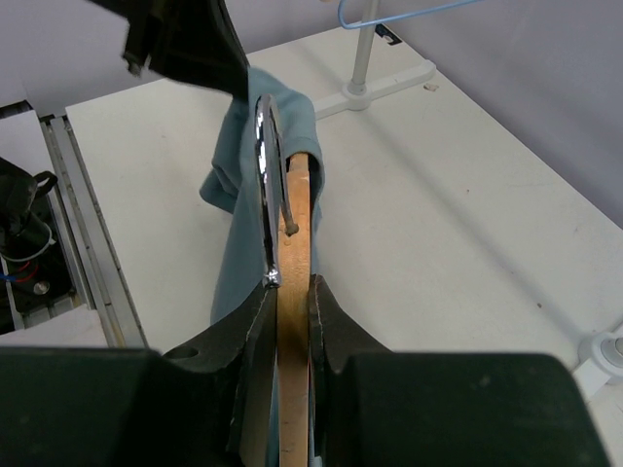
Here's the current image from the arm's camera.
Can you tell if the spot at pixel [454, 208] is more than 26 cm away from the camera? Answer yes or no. Yes
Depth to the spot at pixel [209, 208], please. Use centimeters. 58.5 cm
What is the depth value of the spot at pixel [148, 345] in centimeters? 47.6 cm
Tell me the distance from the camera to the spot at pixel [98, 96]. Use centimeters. 74.2 cm
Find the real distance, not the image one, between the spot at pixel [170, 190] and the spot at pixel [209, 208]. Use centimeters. 7.5 cm
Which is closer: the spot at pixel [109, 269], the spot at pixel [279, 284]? The spot at pixel [279, 284]
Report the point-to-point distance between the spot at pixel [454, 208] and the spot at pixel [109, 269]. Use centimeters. 52.7 cm
